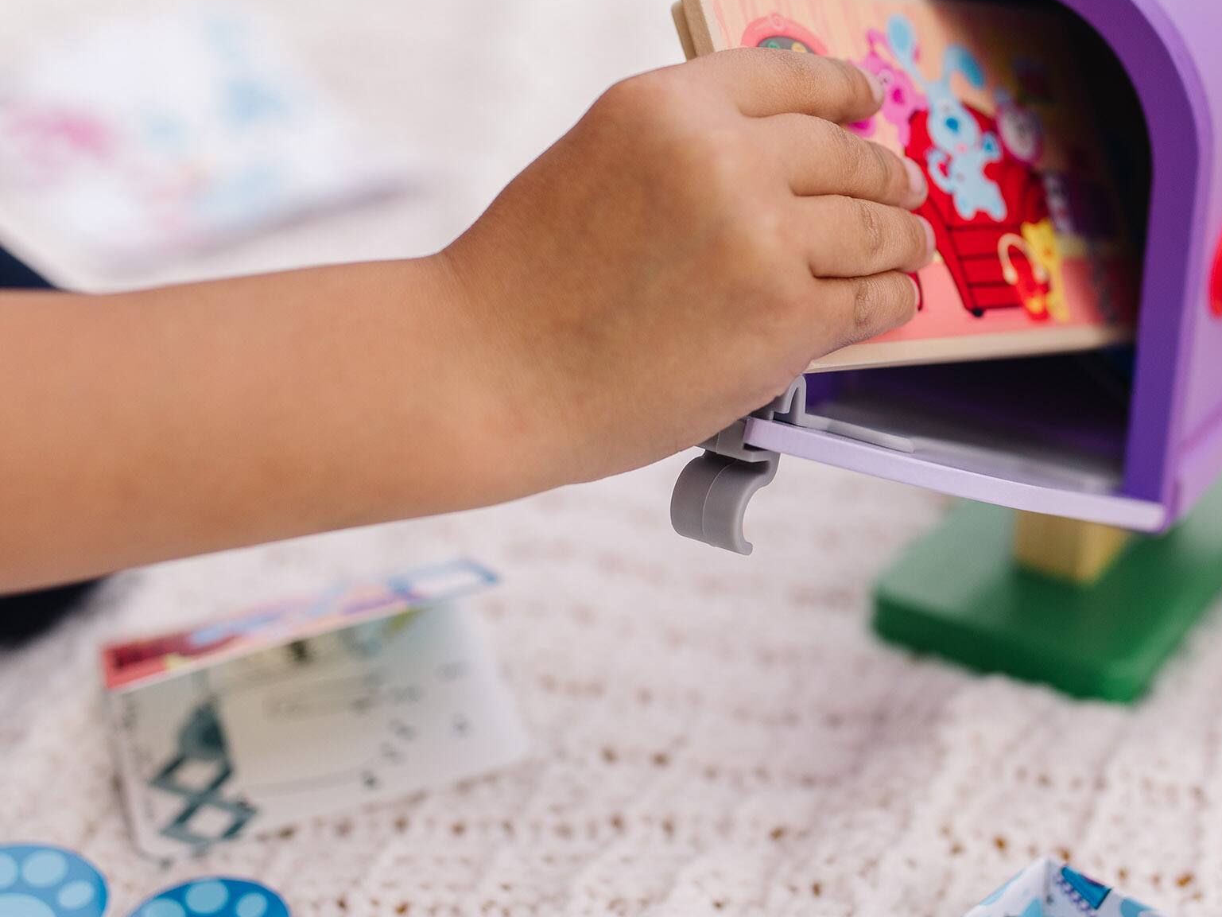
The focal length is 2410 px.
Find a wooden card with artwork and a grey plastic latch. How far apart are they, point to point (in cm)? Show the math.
Wooden card with artwork: at (967, 155), depth ≈ 59.6 cm
Grey plastic latch: at (728, 478), depth ≈ 55.3 cm
Offset in the image plane ≈ 9.7 cm
Depth offset = 59.6 − 55.3 = 4.3 cm
Straight-line distance = √(offset in the image plane² + depth offset²) = √(9.7² + 4.3²) = 10.6 cm
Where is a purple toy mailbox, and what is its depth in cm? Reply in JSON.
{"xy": [1221, 172], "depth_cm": 58.9}
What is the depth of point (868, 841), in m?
0.589
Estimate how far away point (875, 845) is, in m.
0.588
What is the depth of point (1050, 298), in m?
0.604
